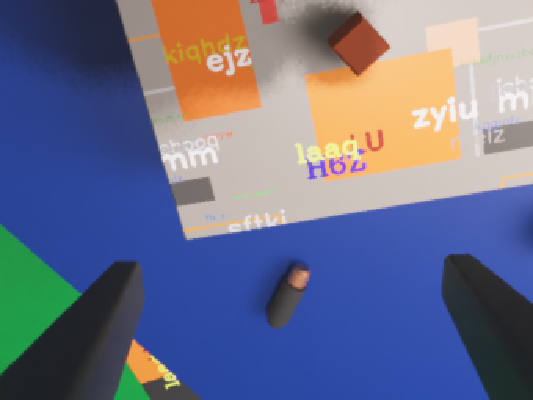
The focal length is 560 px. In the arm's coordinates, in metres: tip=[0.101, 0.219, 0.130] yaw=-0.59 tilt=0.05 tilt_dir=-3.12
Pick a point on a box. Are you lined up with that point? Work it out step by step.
Box: at (273, 71)
Going straight down, the gripper lands at: (289, 96)
Offset right in the picture ≈ -0.008 m
Offset up in the picture ≈ 0.013 m
Picture right, in the arm's axes = (cos(yaw), sin(yaw)) = (cos(-0.59), sin(-0.59)) = (0.831, -0.556)
Picture up, in the arm's axes = (-sin(yaw), cos(yaw)) = (0.556, 0.831)
Move = offset right × picture right + offset up × picture up = -0.008 × (0.831, -0.556) + 0.013 × (0.556, 0.831) = (0.001, 0.015) m
Goal = tip + move = (0.101, 0.219) + (0.001, 0.015) = (0.102, 0.234) m
Length of the move = √(0.001² + 0.015²) = 0.015 m
Lined up (within 0.02 m)? 0.015 < 0.02, so yes
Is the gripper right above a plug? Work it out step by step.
Plug: at (287, 295)
Going straight down, the gripper lands at: (289, 96)
Offset right in the picture ≈ -0.002 m
Offset up in the picture ≈ -0.162 m
Picture right, in the arm's axes = (cos(yaw), sin(yaw)) = (cos(-0.59), sin(-0.59)) = (0.831, -0.556)
Picture up, in the arm's axes = (-sin(yaw), cos(yaw)) = (0.556, 0.831)
Move = offset right × picture right + offset up × picture up = -0.002 × (0.831, -0.556) + (-0.162) × (0.556, 0.831) = (-0.092, -0.134) m
Goal = tip + move = (0.101, 0.219) + (-0.092, -0.134) = (0.009, 0.085) m
Length of the move = √((-0.092)² + (-0.134)²) = 0.163 m
Lined up (within 0.02 m)? 0.163 ≥ 0.02, so no
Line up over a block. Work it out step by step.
Block: at (358, 43)
Going straight down, the gripper lands at: (289, 96)
Offset right in the picture ≈ 0.029 m
Offset up in the picture ≈ 0.029 m
Picture right, in the arm's axes = (cos(yaw), sin(yaw)) = (cos(-0.59), sin(-0.59)) = (0.831, -0.556)
Picture up, in the arm's axes = (-sin(yaw), cos(yaw)) = (0.556, 0.831)
Move = offset right × picture right + offset up × picture up = 0.029 × (0.831, -0.556) + 0.029 × (0.556, 0.831) = (0.040, 0.008) m
Goal = tip + move = (0.101, 0.219) + (0.040, 0.008) = (0.141, 0.227) m
Length of the move = √(0.040² + 0.008²) = 0.041 m
Already lined up (within 0.02 m)? 0.041 ≥ 0.02, so no
